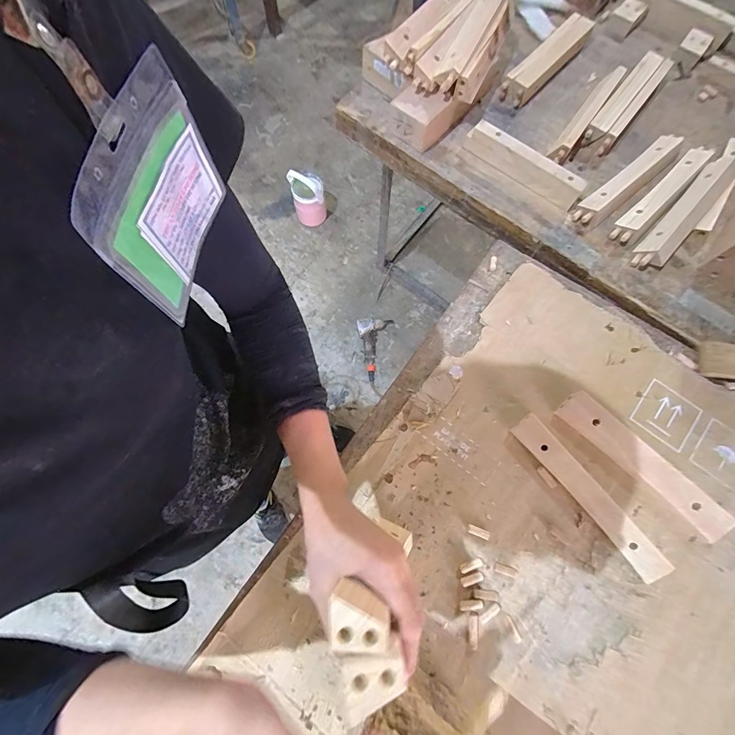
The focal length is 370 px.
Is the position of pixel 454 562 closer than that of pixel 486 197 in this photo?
Yes

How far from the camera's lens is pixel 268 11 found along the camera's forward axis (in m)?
1.792

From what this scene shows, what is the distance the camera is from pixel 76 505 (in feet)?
0.683

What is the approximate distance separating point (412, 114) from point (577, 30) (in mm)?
382

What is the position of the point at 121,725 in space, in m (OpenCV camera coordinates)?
(-0.150, 0.218, 0.223)

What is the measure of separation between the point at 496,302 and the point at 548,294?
8.5 centimetres

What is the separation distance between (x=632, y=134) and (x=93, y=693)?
104.2cm

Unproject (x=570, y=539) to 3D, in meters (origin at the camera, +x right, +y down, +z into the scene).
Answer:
(0.275, 0.233, 0.497)

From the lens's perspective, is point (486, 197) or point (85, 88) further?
point (486, 197)

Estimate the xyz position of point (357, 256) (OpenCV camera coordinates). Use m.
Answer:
(-0.043, -0.456, 1.500)

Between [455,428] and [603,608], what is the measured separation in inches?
11.42

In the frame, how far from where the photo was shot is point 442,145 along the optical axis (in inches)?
27.44

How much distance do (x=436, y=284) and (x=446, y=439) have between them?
3.333 feet

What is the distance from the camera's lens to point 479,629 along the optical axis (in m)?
0.460

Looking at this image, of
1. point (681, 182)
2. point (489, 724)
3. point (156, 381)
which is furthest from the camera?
point (681, 182)

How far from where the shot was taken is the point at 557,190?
0.638m

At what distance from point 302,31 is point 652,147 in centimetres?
196.4

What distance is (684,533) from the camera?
0.492m

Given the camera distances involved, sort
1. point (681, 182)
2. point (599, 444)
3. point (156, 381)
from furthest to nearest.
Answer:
1. point (681, 182)
2. point (599, 444)
3. point (156, 381)

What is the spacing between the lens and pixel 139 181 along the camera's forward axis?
16.7 centimetres

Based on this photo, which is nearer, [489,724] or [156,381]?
[156,381]

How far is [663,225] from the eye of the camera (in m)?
0.620

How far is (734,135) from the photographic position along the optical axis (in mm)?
687
